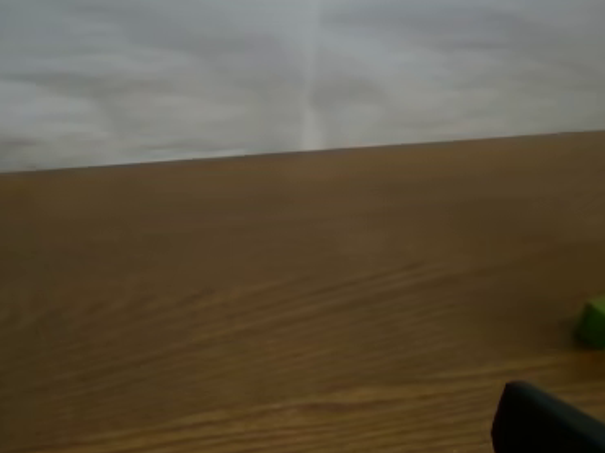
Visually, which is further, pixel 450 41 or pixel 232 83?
pixel 450 41

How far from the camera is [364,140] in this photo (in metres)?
0.72

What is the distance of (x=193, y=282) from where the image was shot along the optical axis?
42.2cm

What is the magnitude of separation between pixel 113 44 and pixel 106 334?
0.34m

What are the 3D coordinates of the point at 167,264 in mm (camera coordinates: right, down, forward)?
(-116, 33, 440)

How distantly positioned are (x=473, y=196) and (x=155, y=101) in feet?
1.22

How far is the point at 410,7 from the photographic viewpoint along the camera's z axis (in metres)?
0.65

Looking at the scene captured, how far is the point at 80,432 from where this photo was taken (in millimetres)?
288

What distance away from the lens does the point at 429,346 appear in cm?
38.3

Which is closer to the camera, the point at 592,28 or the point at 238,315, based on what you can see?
the point at 238,315

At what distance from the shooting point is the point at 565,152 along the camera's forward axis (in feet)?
2.46

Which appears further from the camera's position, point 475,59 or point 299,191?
point 475,59

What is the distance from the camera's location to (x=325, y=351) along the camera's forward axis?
36.9 cm

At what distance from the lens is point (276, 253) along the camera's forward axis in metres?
0.47

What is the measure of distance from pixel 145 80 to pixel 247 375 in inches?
15.07

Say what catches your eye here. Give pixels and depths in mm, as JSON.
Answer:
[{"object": "white backdrop", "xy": [214, 38], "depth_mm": 584}]

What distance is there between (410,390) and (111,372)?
190 millimetres

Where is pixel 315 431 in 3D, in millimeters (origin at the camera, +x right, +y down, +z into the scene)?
(7, 118, 310)
